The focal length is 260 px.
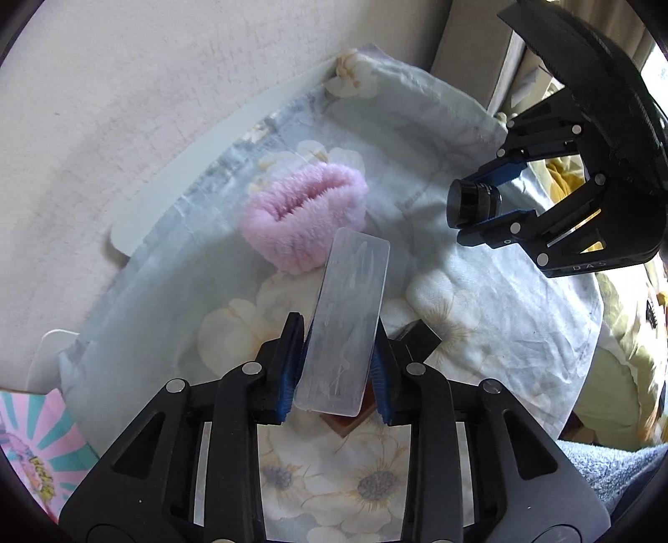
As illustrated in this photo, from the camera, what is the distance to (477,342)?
141 mm

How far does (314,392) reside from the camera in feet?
0.290

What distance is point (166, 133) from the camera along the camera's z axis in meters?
0.138

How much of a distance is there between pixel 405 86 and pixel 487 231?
0.504ft

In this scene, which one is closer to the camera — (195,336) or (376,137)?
(195,336)

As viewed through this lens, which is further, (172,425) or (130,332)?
(130,332)

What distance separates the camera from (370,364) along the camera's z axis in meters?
0.093

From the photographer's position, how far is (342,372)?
0.091 meters

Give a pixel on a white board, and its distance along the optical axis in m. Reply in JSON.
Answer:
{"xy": [200, 167], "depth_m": 0.181}

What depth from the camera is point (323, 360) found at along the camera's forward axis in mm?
93

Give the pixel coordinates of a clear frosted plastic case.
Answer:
[345, 317]

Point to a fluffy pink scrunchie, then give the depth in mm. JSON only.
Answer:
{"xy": [304, 212], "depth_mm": 157}

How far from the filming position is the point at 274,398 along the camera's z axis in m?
0.067

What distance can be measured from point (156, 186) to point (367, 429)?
0.732 feet

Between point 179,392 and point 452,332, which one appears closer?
point 179,392

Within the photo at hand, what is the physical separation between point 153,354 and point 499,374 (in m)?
0.232

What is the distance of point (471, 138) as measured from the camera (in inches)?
7.71

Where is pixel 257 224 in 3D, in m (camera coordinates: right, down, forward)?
(-0.047, -0.025, 0.153)

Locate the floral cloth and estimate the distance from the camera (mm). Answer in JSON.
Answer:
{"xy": [479, 301], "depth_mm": 151}

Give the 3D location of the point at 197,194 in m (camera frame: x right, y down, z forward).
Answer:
(-0.108, -0.056, 0.178)

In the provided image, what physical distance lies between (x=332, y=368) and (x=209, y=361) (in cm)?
9.1
